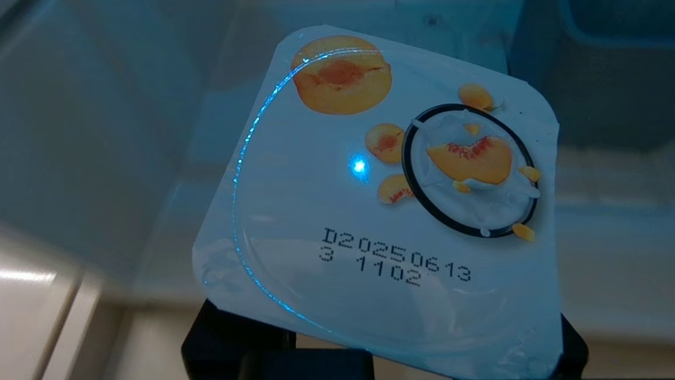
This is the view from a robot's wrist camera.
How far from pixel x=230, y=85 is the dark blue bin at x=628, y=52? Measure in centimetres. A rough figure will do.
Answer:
21
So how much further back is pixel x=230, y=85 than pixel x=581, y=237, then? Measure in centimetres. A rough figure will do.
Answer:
6
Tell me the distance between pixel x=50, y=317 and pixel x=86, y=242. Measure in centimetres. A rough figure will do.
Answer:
10
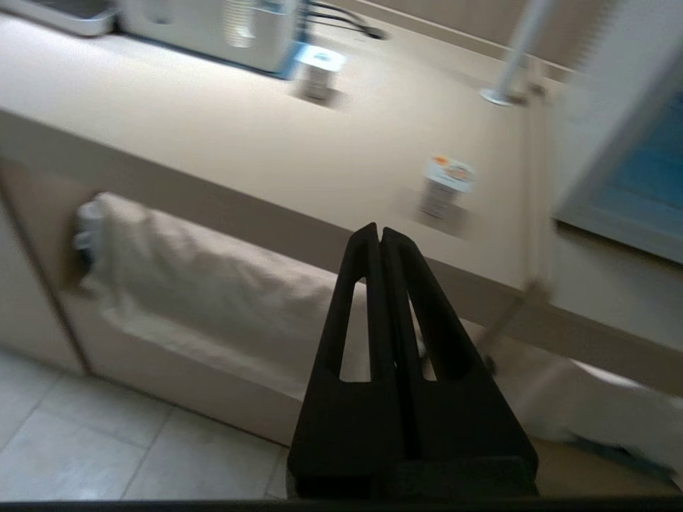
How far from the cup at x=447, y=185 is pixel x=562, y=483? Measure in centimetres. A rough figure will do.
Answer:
73
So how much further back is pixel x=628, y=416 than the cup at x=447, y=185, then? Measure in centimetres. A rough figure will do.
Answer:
28
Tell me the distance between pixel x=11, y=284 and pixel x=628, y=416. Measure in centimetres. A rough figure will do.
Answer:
128
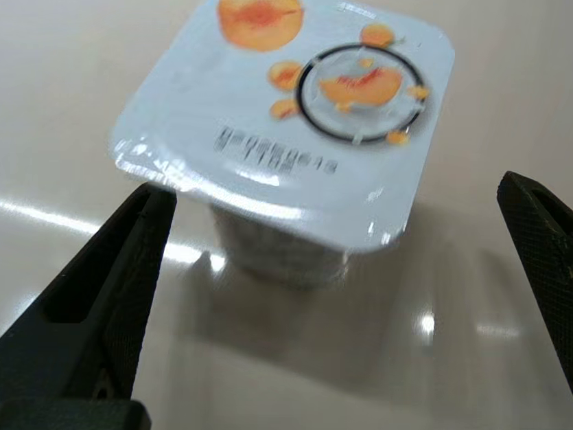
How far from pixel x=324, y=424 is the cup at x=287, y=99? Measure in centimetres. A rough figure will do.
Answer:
9
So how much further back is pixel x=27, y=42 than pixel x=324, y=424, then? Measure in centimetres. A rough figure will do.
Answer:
7
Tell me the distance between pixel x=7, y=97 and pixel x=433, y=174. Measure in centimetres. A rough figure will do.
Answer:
17
